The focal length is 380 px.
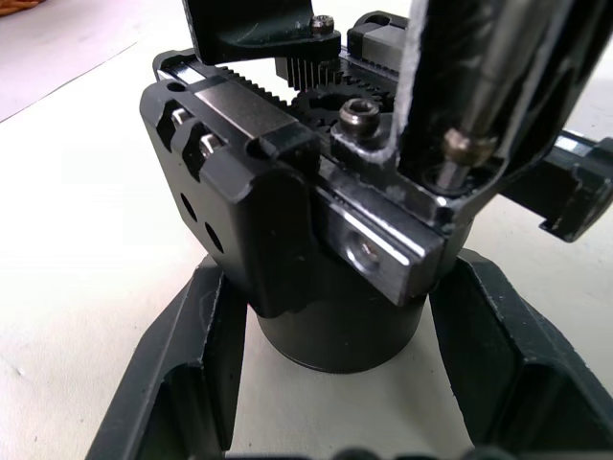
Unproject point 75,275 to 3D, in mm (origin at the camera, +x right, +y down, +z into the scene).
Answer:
(-79, 16, 128)

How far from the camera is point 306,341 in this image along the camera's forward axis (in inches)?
3.31

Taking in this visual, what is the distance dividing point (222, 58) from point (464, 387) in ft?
0.258

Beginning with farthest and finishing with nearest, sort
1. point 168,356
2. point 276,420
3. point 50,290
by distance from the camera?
point 50,290 → point 276,420 → point 168,356

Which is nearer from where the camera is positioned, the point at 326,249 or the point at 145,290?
the point at 326,249

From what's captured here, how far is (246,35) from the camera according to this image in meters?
0.073

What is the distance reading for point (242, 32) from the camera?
72mm

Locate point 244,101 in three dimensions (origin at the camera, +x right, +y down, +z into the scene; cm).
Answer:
(-1.0, -2.2, 6.4)

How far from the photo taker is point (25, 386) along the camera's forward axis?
0.102 meters

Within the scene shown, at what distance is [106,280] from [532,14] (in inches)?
5.14

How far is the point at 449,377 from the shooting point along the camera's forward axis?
3.07 inches

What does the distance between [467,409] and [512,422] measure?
0.40 inches

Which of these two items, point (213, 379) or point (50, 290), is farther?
point (50, 290)

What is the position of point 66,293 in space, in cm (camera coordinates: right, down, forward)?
(-7.9, 2.1, 12.3)

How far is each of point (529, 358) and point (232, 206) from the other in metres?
0.050

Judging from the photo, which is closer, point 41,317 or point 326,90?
point 326,90

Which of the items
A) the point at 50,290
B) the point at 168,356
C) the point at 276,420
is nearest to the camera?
the point at 168,356

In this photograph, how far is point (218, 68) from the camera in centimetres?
7.3

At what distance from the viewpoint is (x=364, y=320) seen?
0.077 m

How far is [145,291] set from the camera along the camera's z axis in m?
0.119

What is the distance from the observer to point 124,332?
0.361 feet

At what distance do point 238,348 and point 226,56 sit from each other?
0.058 metres

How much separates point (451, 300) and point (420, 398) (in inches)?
1.23
